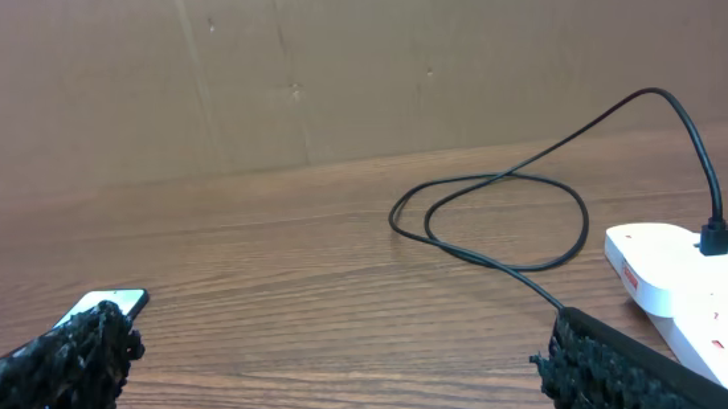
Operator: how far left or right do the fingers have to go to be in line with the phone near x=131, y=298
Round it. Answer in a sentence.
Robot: The side-to-side move that centers the gripper on the phone near x=131, y=298 is 0.21 m to the left.
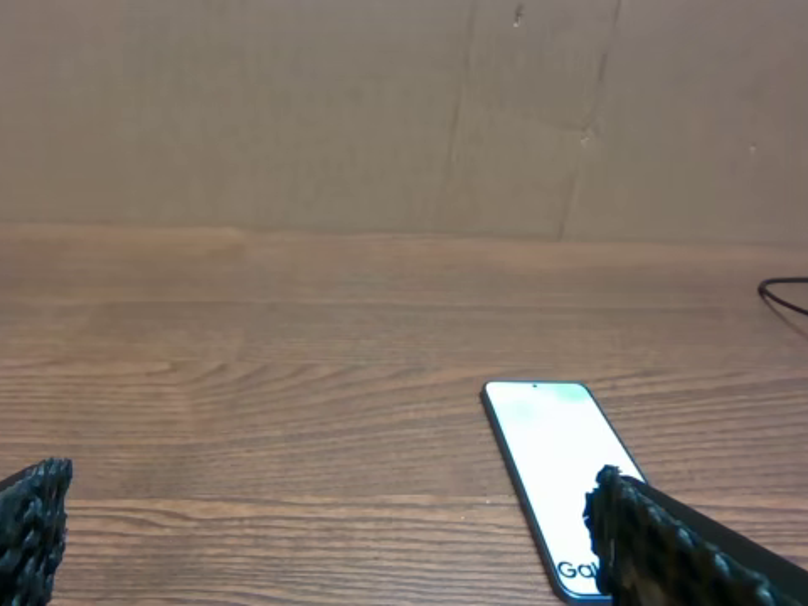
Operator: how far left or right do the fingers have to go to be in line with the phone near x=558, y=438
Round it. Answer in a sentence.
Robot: The side-to-side move that centers the gripper on the phone near x=558, y=438 is 0.14 m to the right.
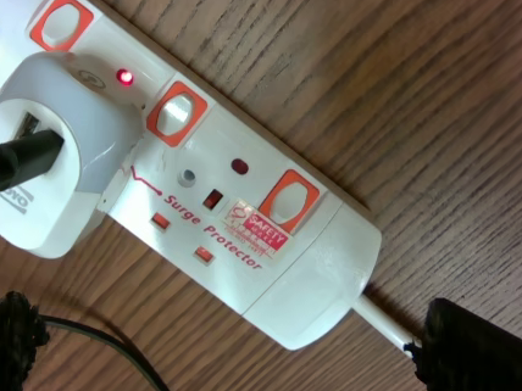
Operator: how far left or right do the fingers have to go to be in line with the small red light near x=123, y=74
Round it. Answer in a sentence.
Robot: The side-to-side move that centers the gripper on the small red light near x=123, y=74 is 0.04 m to the left.
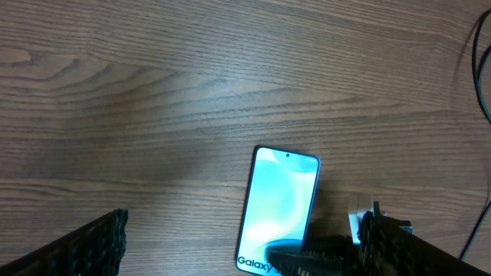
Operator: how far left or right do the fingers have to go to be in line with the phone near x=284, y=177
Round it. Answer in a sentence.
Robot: The side-to-side move that centers the gripper on the phone near x=284, y=177 is 0.05 m to the right.
